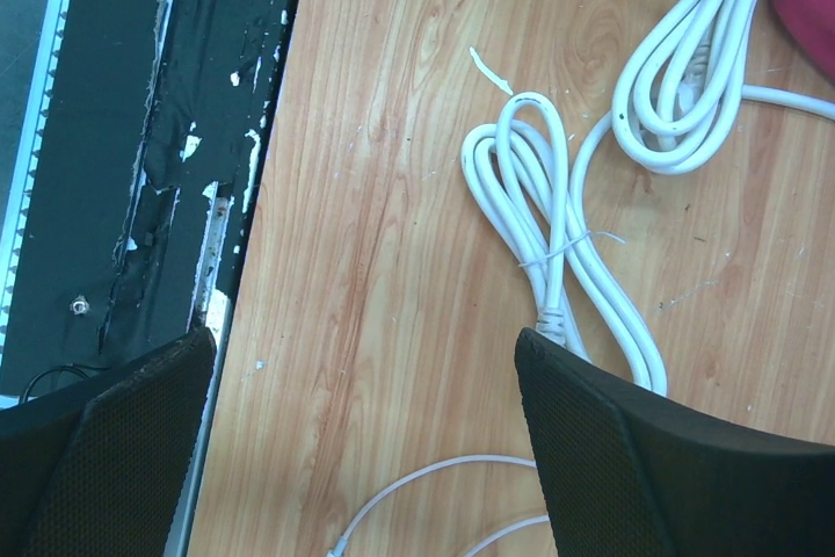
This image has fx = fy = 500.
the pink cloth at (833, 26) distance (gripper tips) (millimeters)	278
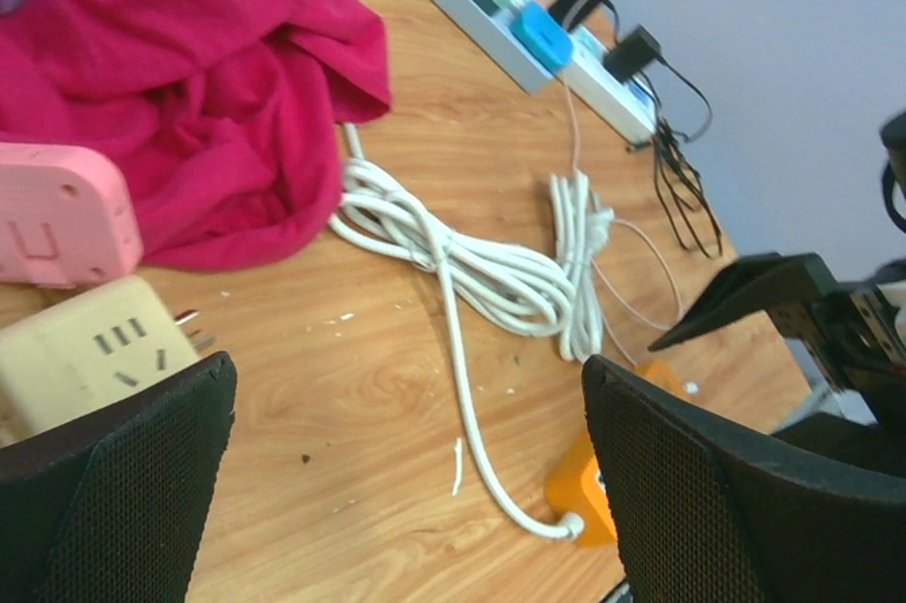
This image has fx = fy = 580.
the pink adapter at (30, 202) distance (gripper tips) (millimeters)	153
